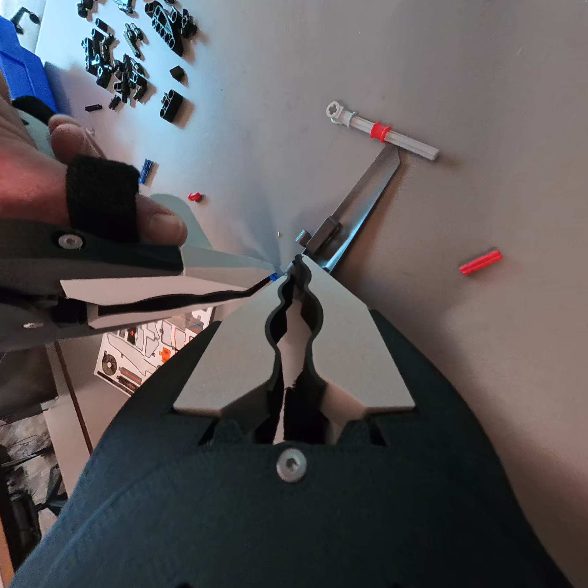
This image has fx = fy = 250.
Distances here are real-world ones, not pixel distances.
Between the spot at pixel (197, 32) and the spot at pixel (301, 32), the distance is 9.8 cm.
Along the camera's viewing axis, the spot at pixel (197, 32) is 18.7 cm out.
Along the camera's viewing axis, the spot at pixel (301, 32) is 14.6 cm out.
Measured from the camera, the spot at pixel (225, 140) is 18.2 cm away.
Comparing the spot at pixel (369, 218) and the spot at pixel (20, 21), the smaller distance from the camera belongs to the spot at pixel (369, 218).
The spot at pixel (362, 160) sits 13.5 cm from the camera.
